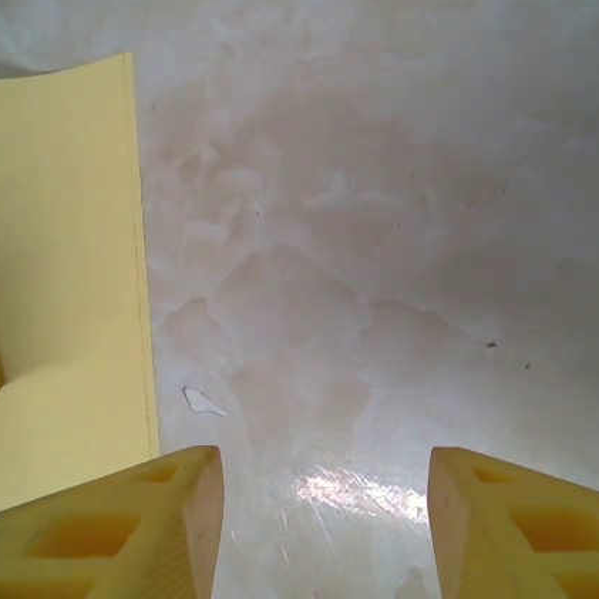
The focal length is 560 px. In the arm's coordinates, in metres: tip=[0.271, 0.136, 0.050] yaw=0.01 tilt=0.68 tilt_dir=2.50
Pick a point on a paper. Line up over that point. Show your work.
Paper: at (39, 272)
Where the gripper would land: (421, 408)
Offset right in the image ≈ -0.144 m
Offset up in the image ≈ 0.026 m
Image right, in the arm's axes = (cos(yaw), sin(yaw)) = (cos(0.01), sin(0.01)) = (1.000, 0.010)
Image up, in the arm's axes = (-sin(yaw), cos(yaw)) = (-0.010, 1.000)
Move = offset right * image right + offset up * image up = -0.144 * (1.000, 0.010) + 0.026 * (-0.010, 1.000) = (-0.144, 0.025) m
New position = tip + move = (0.271, 0.136) + (-0.144, 0.025) = (0.127, 0.161) m
Distance to move = sqrt((-0.144)^2 + 0.025^2) = 0.146 m
Lined up already (within 0.02 m)? 0.146 >= 0.02, so no
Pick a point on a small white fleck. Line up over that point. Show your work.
Small white fleck: at (204, 404)
Where the gripper would land: (421, 408)
Offset right in the image ≈ -0.066 m
Offset up in the image ≈ -0.010 m
Image right, in the arm's axes = (cos(yaw), sin(yaw)) = (cos(0.01), sin(0.01)) = (1.000, 0.010)
Image up, in the arm's axes = (-sin(yaw), cos(yaw)) = (-0.010, 1.000)
Move = offset right * image right + offset up * image up = -0.066 * (1.000, 0.010) + (-0.010) * (-0.010, 1.000) = (-0.066, -0.011) m
New position = tip + move = (0.271, 0.136) + (-0.066, -0.011) = (0.205, 0.125) m
Distance to move = sqrt((-0.066)^2 + (-0.011)^2) = 0.067 m
Lined up already (within 0.02 m)? 0.067 >= 0.02, so no
